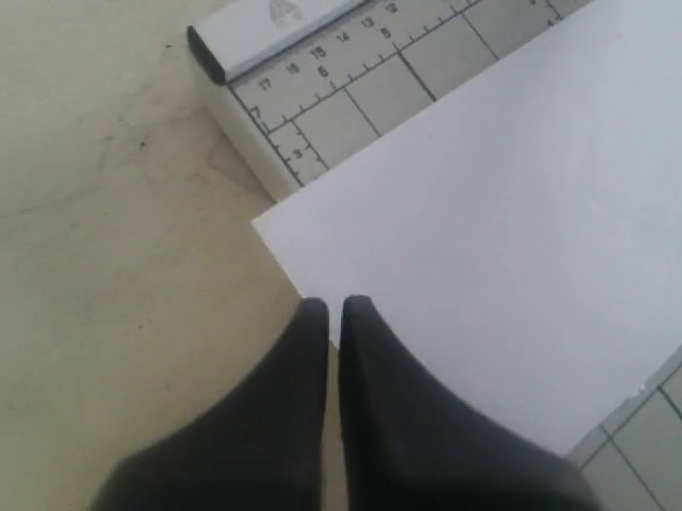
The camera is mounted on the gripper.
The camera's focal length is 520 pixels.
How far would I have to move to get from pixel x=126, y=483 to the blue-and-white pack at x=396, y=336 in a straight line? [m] No blue-and-white pack in view, so I can't say.
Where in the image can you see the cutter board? x=310, y=96
